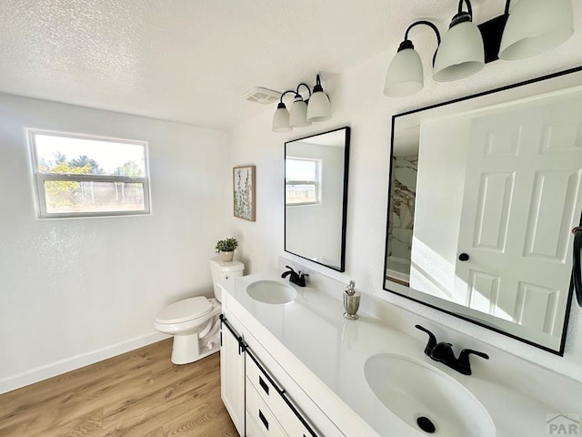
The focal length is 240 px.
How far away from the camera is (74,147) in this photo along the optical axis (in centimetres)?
195

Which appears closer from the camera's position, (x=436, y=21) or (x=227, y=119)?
(x=436, y=21)

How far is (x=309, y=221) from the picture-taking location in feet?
5.30

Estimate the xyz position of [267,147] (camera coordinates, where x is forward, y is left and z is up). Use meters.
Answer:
(1.97, 0.19, 0.58)

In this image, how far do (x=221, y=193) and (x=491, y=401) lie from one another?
8.23ft

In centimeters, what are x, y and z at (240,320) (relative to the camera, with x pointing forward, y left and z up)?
(139, 29, -59)

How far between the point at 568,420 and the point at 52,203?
301 centimetres

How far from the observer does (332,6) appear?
2.80 feet

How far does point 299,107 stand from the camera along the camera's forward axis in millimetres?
1392

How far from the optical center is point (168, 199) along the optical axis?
7.74 ft

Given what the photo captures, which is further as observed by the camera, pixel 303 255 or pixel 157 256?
pixel 157 256

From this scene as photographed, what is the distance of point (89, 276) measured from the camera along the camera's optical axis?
6.72 ft

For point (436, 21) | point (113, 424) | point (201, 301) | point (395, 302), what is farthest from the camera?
point (201, 301)

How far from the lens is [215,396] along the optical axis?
181cm

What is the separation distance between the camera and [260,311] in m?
1.25

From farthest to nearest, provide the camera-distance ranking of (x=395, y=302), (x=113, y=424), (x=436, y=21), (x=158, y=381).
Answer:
(x=158, y=381)
(x=113, y=424)
(x=395, y=302)
(x=436, y=21)

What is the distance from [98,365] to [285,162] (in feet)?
7.84

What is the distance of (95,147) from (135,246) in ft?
2.95

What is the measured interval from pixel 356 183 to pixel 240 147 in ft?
4.87

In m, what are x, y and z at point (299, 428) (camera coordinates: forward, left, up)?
(0.90, -0.03, -0.79)

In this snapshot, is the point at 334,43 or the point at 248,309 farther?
the point at 248,309

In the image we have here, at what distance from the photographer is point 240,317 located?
1384mm

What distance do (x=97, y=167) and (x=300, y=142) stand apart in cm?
177
